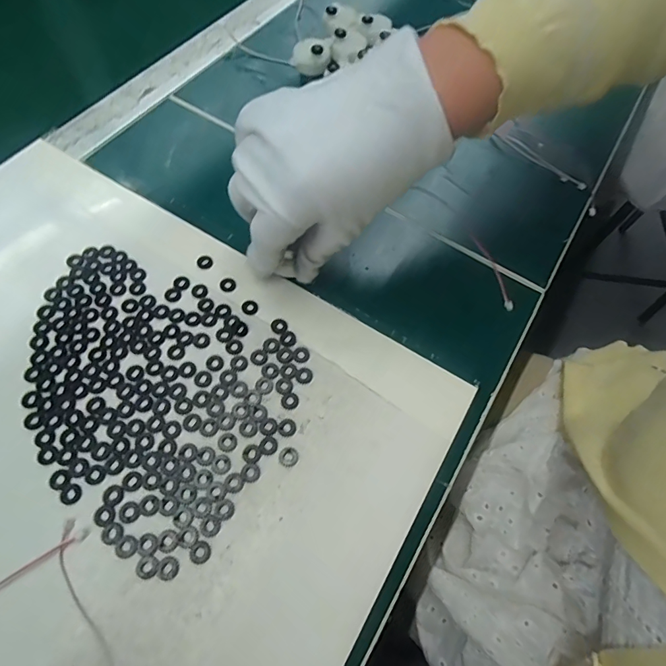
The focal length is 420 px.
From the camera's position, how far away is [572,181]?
34.3cm

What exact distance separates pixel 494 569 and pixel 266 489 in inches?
9.07

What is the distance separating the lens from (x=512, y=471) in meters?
0.35

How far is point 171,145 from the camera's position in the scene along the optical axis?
13.47 inches

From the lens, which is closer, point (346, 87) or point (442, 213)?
point (346, 87)

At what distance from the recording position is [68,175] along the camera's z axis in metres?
0.32

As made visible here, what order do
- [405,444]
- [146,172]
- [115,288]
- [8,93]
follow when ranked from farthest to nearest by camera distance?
[8,93], [146,172], [115,288], [405,444]

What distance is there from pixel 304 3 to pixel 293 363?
0.40 metres

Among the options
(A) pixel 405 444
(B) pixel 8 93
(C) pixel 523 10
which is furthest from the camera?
(B) pixel 8 93

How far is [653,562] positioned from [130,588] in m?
0.25

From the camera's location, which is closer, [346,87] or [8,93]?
[346,87]

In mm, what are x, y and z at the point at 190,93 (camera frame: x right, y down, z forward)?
(-124, -210, 370)

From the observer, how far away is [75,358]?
0.844ft

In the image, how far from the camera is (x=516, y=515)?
34.8 centimetres

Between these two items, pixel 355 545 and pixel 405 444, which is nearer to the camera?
pixel 355 545

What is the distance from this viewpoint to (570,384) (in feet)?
1.24

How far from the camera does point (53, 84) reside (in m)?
0.84

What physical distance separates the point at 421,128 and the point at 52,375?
0.25 m

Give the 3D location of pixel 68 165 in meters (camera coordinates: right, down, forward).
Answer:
(-0.202, -0.128, 0.323)

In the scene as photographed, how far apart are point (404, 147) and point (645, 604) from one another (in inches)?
9.76

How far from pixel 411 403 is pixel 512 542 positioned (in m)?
0.18

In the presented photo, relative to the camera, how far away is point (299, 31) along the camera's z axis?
417 mm

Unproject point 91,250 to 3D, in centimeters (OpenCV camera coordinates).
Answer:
(-16.6, -5.6, 29.1)
